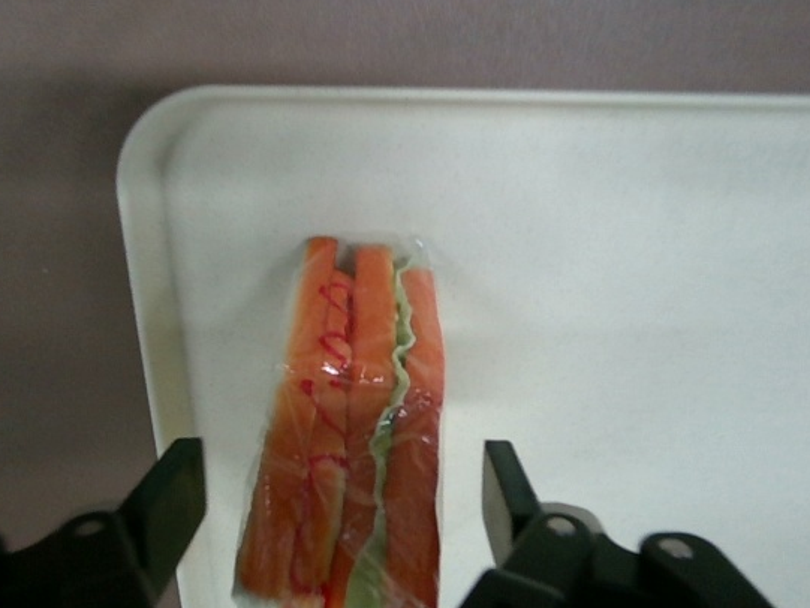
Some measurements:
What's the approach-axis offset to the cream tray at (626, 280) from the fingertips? Something like 57 mm.
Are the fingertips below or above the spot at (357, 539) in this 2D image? The fingertips appear above the spot at (357, 539) in the 2D image.
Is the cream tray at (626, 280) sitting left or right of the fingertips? Easy: right.
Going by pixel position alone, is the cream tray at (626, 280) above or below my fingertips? The cream tray at (626, 280) appears above the fingertips in the 2D image.
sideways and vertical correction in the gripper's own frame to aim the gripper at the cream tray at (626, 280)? It's 100 mm to the right and 40 mm up.
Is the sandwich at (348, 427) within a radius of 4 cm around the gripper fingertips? yes
